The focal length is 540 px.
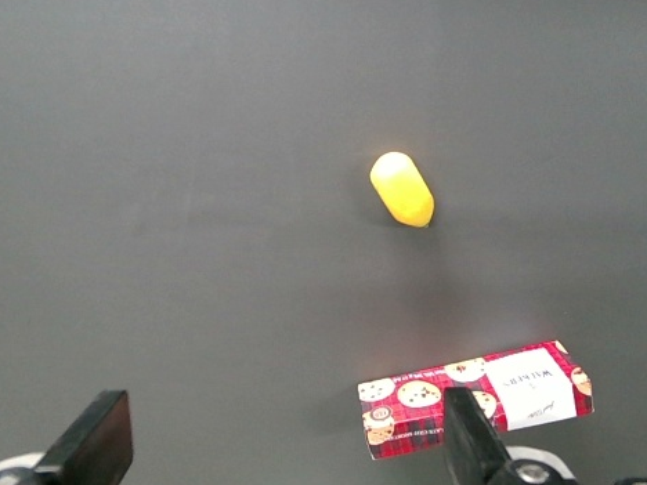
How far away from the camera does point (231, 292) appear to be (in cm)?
61.5

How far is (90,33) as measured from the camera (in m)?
0.540

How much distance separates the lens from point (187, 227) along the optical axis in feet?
1.956

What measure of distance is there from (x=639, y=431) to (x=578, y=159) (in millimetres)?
354

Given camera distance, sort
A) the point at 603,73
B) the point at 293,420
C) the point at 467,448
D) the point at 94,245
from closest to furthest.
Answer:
the point at 467,448 < the point at 603,73 < the point at 94,245 < the point at 293,420

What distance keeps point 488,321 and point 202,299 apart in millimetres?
331

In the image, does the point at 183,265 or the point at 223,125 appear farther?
the point at 183,265

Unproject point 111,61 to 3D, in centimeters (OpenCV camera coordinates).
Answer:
(-22.1, -18.9, 54.8)

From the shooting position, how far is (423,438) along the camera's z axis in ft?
1.890

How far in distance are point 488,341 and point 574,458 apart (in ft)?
0.663

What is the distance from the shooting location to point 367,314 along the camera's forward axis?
2.045 ft

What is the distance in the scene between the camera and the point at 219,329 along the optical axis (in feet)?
2.061

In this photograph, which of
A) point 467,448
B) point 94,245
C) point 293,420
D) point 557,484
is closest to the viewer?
point 557,484

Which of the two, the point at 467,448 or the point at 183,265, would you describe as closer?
the point at 467,448

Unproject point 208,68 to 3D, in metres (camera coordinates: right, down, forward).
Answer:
(-0.120, -0.182, 0.550)

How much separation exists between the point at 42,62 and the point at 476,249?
50.8cm

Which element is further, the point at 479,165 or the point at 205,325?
the point at 205,325

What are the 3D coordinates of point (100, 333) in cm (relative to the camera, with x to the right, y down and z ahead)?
(-26.1, 10.6, 62.9)

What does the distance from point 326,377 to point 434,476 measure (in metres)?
0.193

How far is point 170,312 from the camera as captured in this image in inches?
24.52

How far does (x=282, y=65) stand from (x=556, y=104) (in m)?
0.293

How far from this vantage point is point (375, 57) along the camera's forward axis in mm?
548

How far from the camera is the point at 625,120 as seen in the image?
57.0 centimetres
